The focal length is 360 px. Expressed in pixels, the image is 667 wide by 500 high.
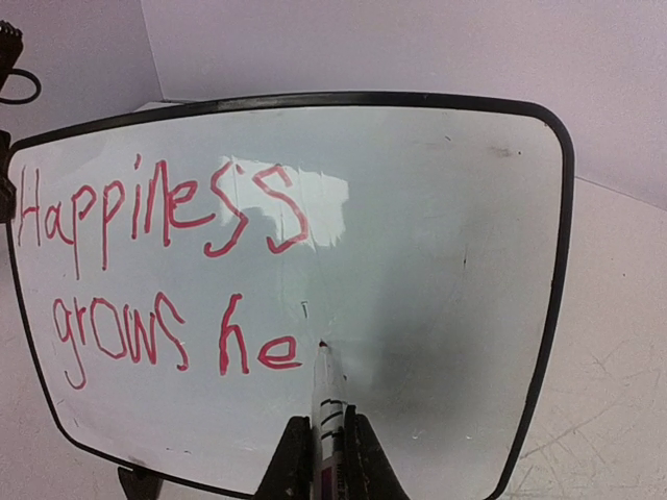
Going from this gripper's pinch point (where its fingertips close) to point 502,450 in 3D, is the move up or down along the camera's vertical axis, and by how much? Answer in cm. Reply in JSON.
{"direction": "down", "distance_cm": 4.9}

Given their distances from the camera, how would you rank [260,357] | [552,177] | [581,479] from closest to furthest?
[552,177]
[260,357]
[581,479]

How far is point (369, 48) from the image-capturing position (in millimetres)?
489

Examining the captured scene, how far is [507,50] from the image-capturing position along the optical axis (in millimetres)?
397

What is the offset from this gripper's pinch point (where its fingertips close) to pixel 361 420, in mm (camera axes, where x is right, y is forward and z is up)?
(7, -8, 7)

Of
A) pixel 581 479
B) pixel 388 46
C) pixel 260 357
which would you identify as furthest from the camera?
pixel 388 46

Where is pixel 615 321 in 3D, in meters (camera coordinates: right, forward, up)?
(0.280, 0.265, -0.068)

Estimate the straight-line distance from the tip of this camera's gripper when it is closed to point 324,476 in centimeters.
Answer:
3.0

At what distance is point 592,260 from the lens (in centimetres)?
32.0

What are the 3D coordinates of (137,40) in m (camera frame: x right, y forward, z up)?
(-0.417, 0.622, 0.465)

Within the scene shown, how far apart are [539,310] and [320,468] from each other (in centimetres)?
11.3

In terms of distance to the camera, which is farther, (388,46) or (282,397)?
(388,46)

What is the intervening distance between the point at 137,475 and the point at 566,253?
0.864 ft

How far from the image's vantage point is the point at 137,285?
0.499ft

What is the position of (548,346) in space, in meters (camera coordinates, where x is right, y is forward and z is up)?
(0.098, 0.133, -0.042)

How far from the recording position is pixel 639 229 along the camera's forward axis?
1.150ft

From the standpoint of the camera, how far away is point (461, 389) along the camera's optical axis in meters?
0.142

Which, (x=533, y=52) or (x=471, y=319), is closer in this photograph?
(x=471, y=319)

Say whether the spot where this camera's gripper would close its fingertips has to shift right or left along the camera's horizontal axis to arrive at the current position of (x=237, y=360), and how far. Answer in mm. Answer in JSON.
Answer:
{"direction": "left", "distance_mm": 42}

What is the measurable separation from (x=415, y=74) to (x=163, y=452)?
548mm

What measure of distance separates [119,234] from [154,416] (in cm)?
10.0

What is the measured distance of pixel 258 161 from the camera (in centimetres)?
13.3

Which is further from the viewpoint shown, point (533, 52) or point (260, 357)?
point (533, 52)

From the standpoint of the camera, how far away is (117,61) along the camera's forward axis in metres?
0.602

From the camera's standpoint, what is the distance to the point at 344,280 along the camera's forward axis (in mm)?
139

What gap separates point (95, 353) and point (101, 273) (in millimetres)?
50

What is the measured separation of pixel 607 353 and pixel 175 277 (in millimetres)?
340
